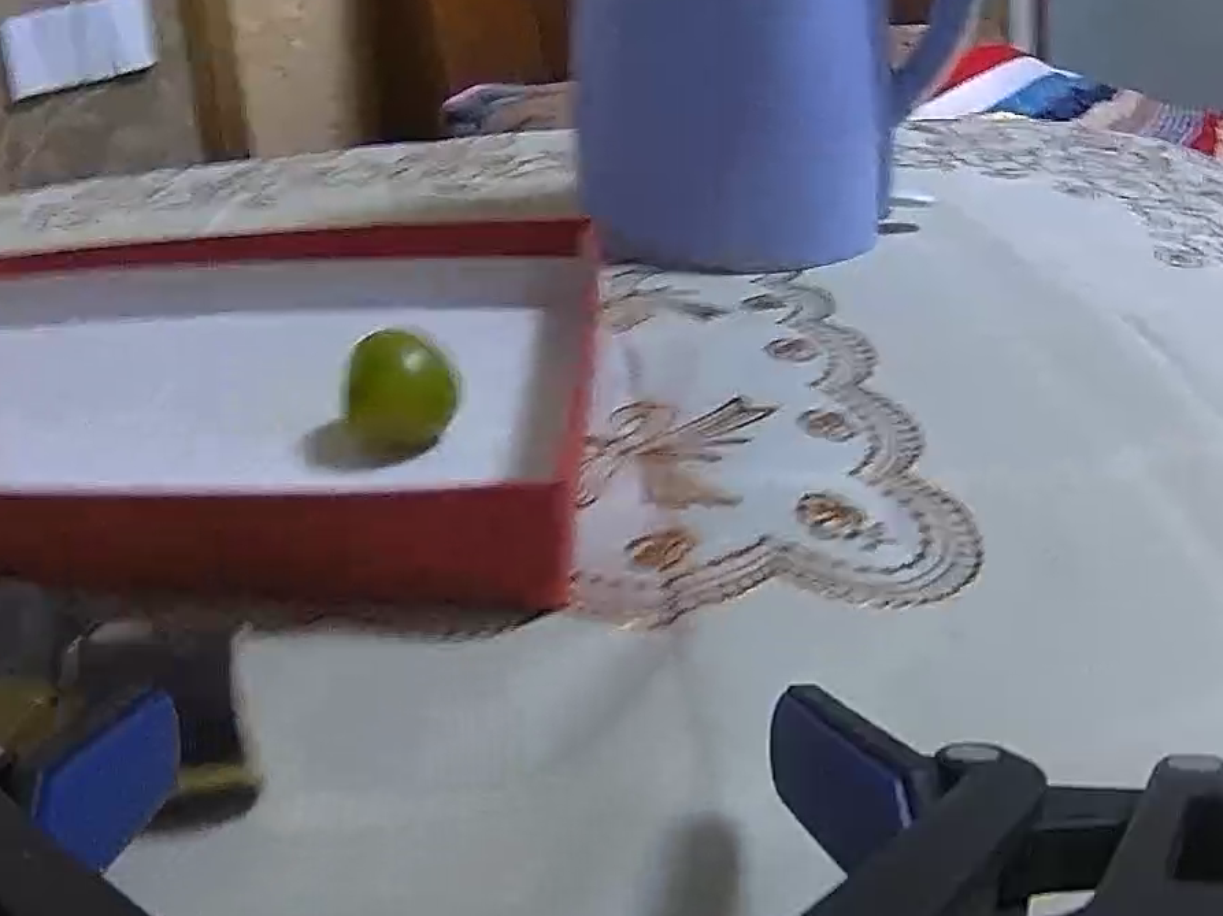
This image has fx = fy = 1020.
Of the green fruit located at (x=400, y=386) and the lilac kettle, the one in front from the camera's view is the green fruit.
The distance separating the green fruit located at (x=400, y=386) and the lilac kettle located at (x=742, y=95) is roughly eight inches.
